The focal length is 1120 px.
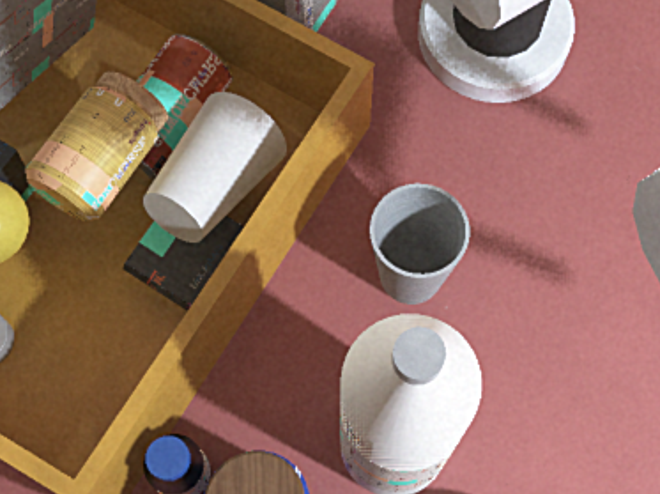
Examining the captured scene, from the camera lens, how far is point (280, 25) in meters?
0.915

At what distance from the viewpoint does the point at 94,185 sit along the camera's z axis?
866mm

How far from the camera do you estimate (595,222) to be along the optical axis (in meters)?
0.986

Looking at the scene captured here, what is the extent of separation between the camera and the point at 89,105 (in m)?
0.878

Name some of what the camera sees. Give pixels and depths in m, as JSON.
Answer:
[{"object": "bottle", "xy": [177, 468], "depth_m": 0.822}]

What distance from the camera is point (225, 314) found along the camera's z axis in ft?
2.922

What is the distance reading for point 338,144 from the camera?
941 millimetres

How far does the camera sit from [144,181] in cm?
97.5
